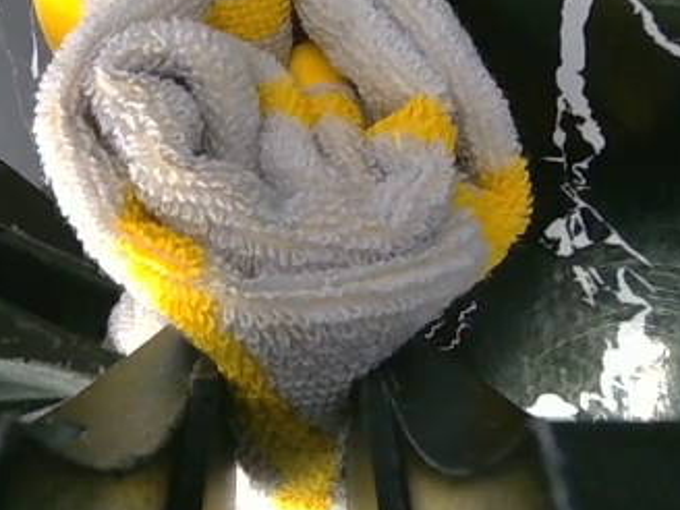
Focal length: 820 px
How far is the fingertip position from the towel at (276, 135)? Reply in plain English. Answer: About 4.5 cm.
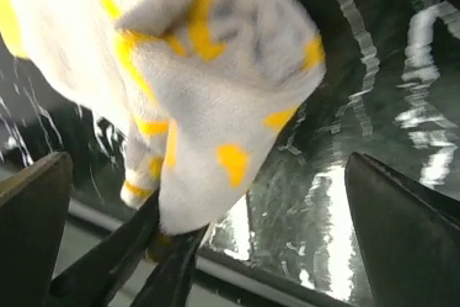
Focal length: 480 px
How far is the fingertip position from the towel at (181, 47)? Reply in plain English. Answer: About 4.5 cm.
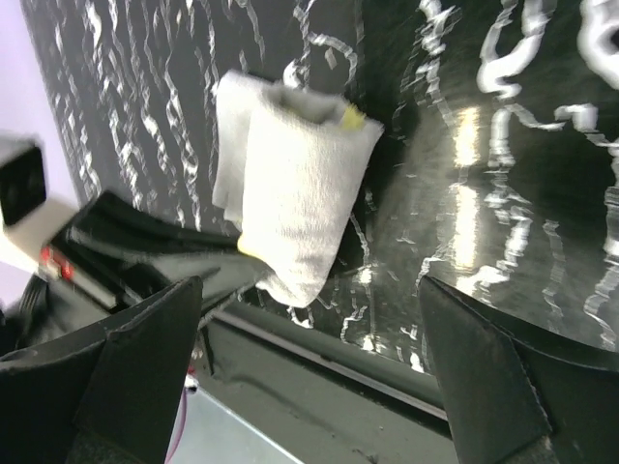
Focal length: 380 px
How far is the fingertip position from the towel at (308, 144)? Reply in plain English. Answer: About 7.8 cm.
